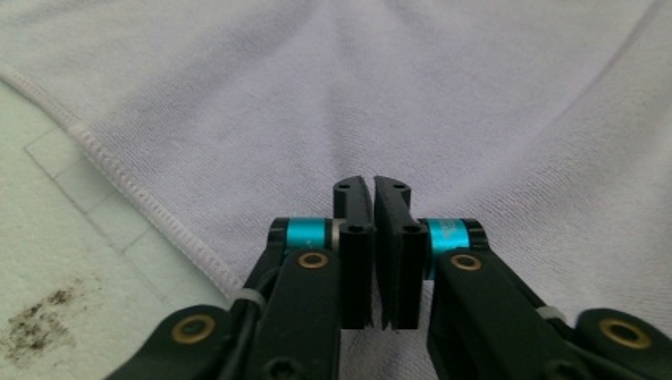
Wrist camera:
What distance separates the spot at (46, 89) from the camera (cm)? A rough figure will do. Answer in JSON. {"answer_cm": 16}
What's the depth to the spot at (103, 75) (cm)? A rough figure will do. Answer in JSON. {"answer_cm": 16}
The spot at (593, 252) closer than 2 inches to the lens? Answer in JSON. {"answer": false}
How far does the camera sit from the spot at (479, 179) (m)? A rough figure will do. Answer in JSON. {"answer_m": 0.12}
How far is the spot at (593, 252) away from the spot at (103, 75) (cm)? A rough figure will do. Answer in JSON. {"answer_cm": 21}
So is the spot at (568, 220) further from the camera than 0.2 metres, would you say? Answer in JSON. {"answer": false}
